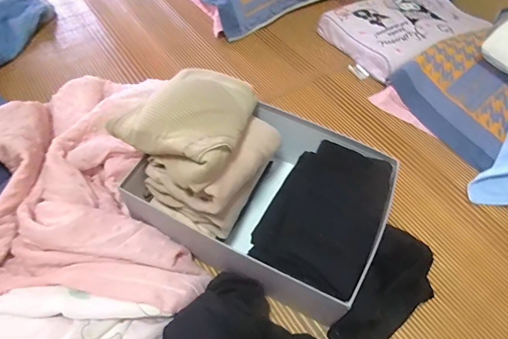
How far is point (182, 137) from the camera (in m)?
0.449
